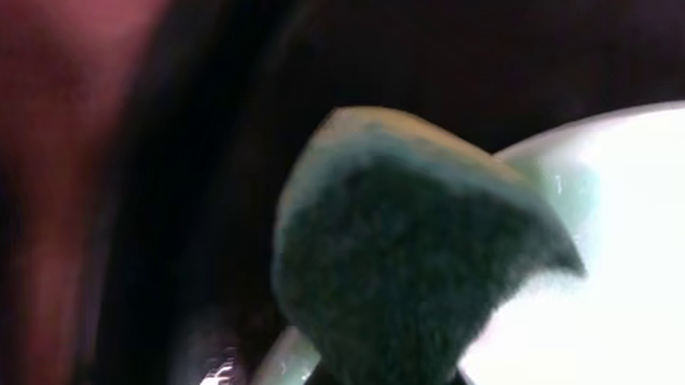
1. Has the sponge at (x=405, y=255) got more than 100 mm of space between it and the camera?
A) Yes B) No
B
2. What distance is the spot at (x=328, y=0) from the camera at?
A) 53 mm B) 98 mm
B
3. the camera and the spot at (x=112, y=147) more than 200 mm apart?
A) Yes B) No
B
